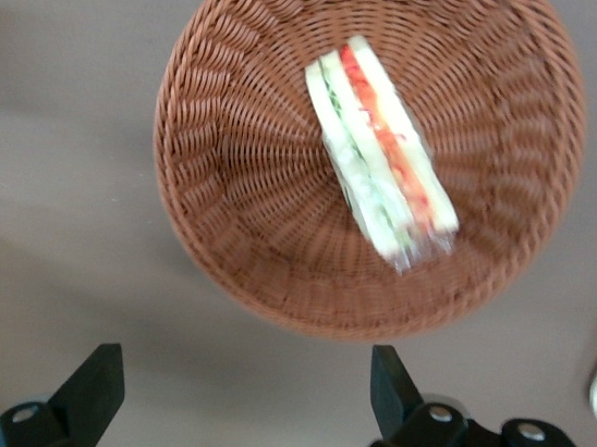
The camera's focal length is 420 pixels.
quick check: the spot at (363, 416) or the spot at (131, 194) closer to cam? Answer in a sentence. The nearer one is the spot at (131, 194).
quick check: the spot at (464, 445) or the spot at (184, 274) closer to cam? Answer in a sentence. The nearer one is the spot at (464, 445).
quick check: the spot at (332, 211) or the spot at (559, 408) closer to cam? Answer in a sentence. The nearer one is the spot at (332, 211).
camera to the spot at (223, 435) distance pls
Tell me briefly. Estimated at 460mm.
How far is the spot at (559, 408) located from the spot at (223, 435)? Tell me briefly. About 341mm.
